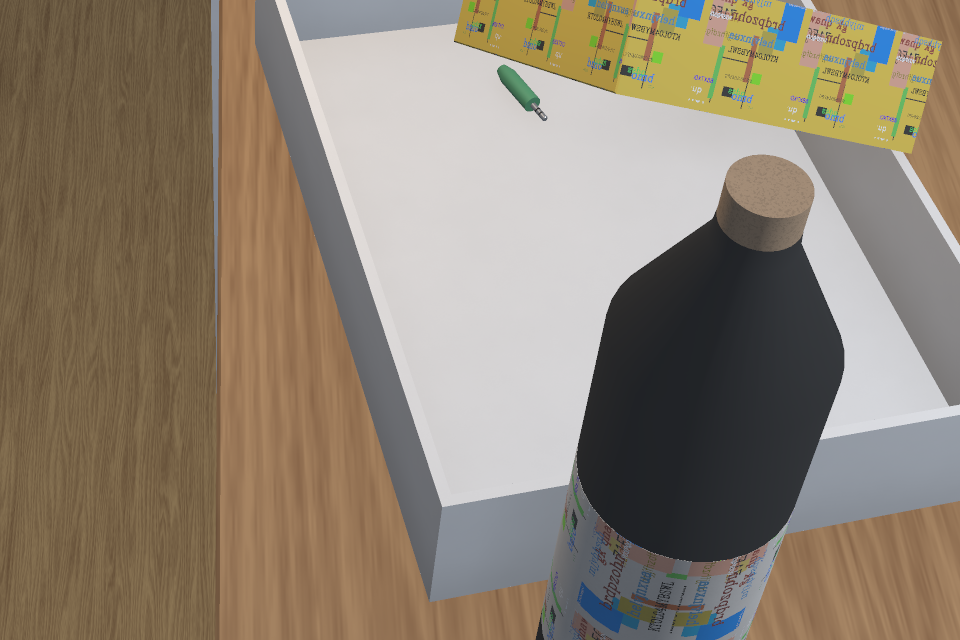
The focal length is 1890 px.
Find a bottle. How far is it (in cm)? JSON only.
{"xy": [698, 425], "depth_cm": 65.7}
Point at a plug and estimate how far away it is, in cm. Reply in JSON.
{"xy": [520, 90], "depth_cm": 109.8}
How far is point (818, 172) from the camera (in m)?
1.089
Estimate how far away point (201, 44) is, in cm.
253.0
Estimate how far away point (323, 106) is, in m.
1.087
